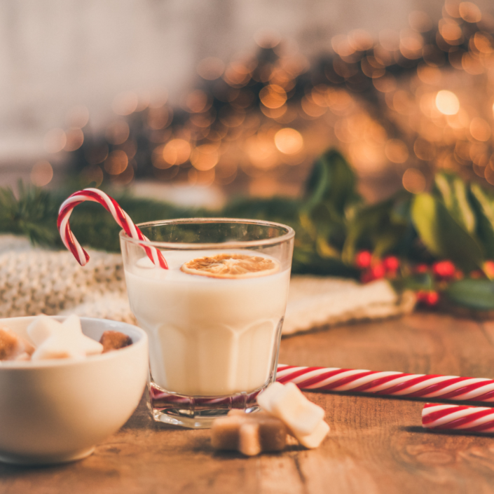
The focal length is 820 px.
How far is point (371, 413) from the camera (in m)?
0.402
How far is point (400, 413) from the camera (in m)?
0.402
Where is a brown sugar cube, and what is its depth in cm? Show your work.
Location: (249, 433)
Edge pixels: (211, 431), (286, 434)
Apparent span = √((286 − 211)² + (434 − 431)²) = 75 px
Real span ≈ 3.2 cm
Depth = focal length × real span / apparent span = 820 × 3.2 / 75 = 35.0 cm
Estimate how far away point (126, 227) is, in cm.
39.3
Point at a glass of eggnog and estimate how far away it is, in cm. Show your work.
Location: (210, 312)
Edge pixels: (200, 426), (216, 220)
Apparent span = √((216 − 200)² + (426 − 220)²) = 207 px
Real span ≈ 9.8 cm
Depth = focal length × real span / apparent span = 820 × 9.8 / 207 = 38.8 cm
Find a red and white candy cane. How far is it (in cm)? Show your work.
Location: (117, 218)
Edge pixels: (61, 208), (167, 265)
Apparent span = √((167 − 61)² + (265 − 208)²) = 120 px
Real span ≈ 5.8 cm
Depth = focal length × real span / apparent span = 820 × 5.8 / 120 = 39.6 cm
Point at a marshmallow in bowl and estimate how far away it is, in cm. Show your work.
Location: (61, 339)
Edge pixels: (27, 332), (102, 347)
Apparent span = √((102 − 27)² + (347 − 332)²) = 76 px
Real span ≈ 3.2 cm
Depth = focal length × real span / apparent span = 820 × 3.2 / 76 = 34.5 cm
